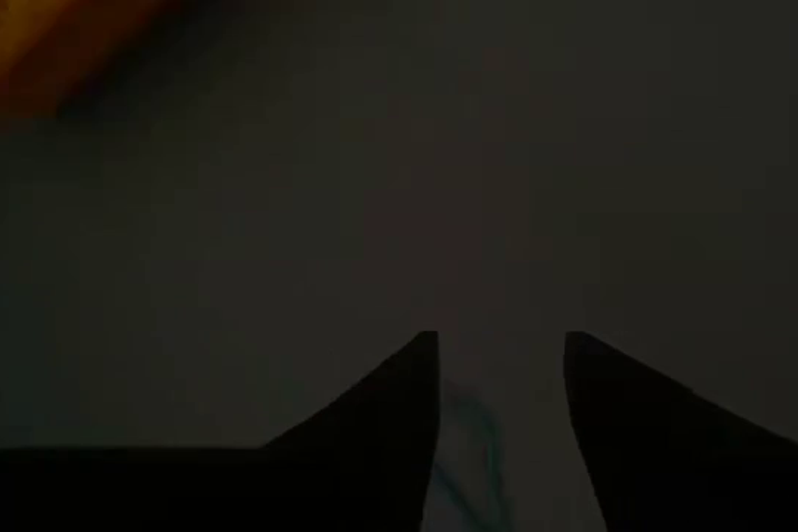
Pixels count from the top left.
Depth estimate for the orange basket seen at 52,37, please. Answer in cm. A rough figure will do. 13
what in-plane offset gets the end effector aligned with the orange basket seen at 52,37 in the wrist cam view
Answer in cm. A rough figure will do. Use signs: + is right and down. (-12, -7)
